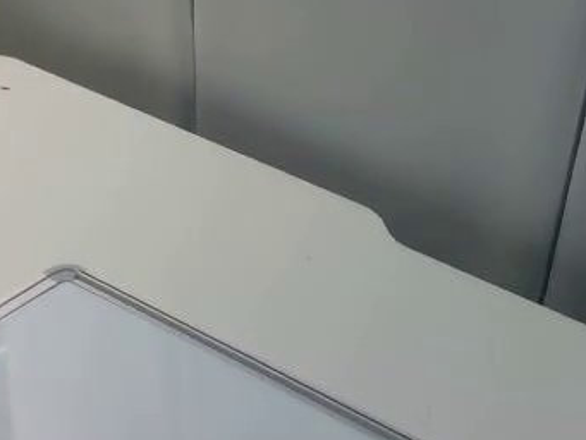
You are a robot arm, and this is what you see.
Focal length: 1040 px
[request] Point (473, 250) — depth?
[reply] 89.3 cm
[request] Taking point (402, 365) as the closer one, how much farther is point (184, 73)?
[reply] 31.5 cm
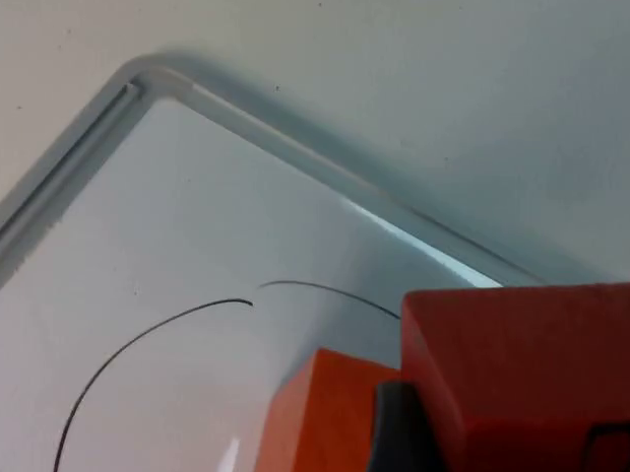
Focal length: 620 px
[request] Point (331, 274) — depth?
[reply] 22.7 cm
